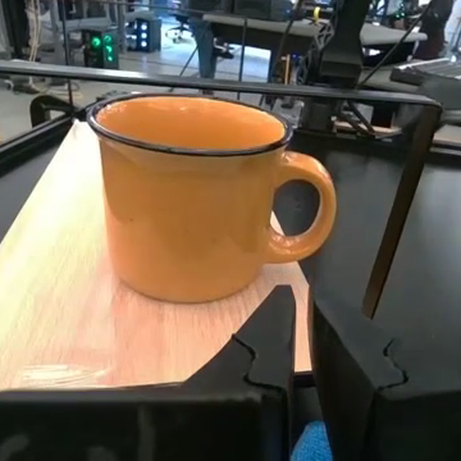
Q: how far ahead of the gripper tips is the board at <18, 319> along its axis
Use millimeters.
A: 88 mm
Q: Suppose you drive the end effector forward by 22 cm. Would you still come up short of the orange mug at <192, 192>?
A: No
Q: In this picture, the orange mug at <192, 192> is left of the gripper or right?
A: Left
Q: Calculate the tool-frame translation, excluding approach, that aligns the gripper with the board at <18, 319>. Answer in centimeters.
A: Left 13.7 cm / down 5.8 cm
